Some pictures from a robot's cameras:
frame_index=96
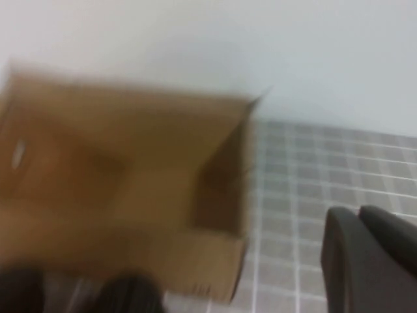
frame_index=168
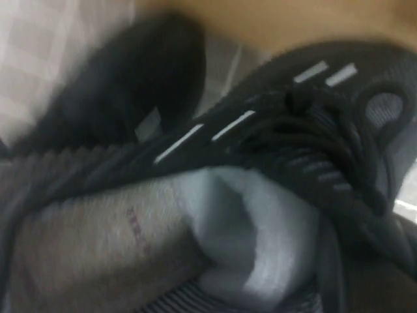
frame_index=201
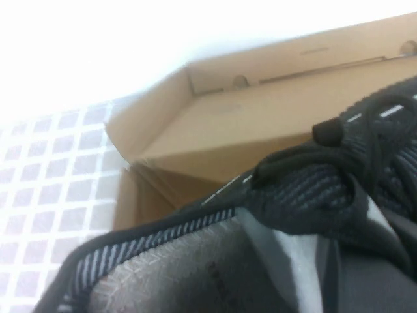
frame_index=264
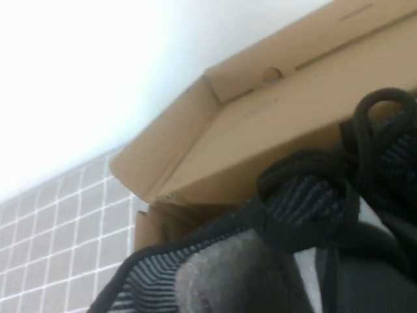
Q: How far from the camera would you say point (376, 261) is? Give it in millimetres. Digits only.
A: 83
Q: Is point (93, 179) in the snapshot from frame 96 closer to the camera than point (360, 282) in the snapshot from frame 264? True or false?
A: false
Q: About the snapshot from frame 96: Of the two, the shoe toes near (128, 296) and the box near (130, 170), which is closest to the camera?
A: shoe toes
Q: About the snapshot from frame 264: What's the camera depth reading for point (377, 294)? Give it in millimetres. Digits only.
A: 70
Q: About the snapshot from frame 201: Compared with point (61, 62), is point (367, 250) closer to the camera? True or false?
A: true
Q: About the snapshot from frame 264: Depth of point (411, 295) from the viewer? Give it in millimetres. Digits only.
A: 70
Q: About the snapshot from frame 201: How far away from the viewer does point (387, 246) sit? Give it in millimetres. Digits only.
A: 92
